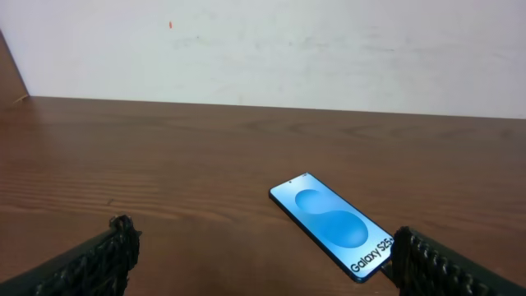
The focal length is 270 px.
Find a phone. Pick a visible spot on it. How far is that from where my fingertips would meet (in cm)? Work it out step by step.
Where the fingertips would meet: at (262, 243), depth: about 9.5 cm
Phone: at (355, 242), depth: about 29.0 cm
Ahead = object depth - fingertip depth = 29.0 - 9.5 = 19.5 cm
Right of the fingertips: about 9.9 cm
Down from the fingertips: about 6.8 cm
Total distance = sqrt(ahead^2 + right^2 + down^2) = sqrt(19.5^2 + 9.9^2 + 6.8^2) = 22.9 cm
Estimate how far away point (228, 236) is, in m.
0.30
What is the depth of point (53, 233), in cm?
29.0
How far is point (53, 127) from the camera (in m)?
0.49
